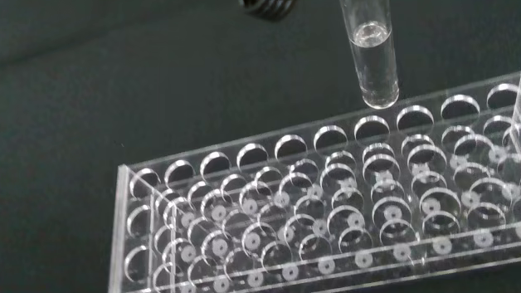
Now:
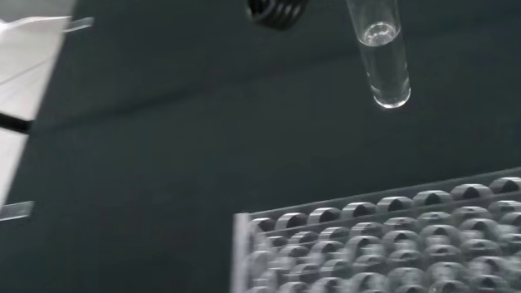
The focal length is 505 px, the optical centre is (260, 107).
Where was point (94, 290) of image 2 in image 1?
out of view
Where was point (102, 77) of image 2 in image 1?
[1, 25]
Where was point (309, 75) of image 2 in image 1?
[225, 13]
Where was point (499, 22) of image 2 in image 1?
out of view
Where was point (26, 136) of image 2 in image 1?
out of view
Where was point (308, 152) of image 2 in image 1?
[220, 96]
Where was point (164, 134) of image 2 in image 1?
[66, 84]
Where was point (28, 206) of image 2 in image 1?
out of view
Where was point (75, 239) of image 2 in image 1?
out of view
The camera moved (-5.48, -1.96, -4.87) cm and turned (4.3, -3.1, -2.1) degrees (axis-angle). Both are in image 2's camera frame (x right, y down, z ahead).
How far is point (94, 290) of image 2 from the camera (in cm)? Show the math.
In image 1: out of view, so can't triangulate
Estimated depth ≈ 45.5 cm
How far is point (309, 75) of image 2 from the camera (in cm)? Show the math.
In image 1: (225, 13)
Lens distortion: small
Corrected for the turn = (225, 13) rotated by (-4.3, 3.1, 2.1) degrees = (255, 51)
Shift in x = 255 − 309 = -54 px
Pixels from centre = 255 − 260 = -5 px
Depth = (focal length × move right − pixels from centre × move ahead) / shift = (505 × (-5.48) − (-5) × (-4.87)) / (-54) = (-2767.4 − 24.35) / (-54) = -2791.75 / (-54) = 51.7 cm
